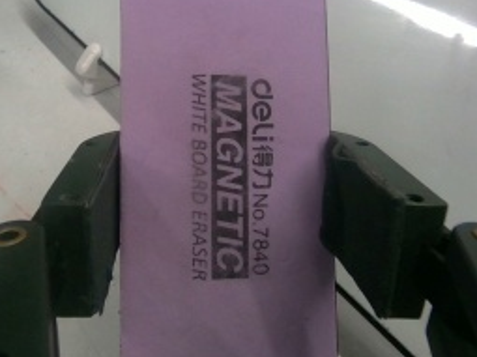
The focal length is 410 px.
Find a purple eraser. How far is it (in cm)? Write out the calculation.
Pixel: (229, 296)
Edges: (122, 152), (322, 152)
Size in the image = 322 - 122 = 200 px
True size: about 4.5 cm
Distance from the camera = focal length * true size / size in the image = 410 * 4.5 / 200 = 9.2 cm
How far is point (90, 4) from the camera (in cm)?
27.5
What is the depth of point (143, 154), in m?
0.087
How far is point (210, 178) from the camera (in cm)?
8.8
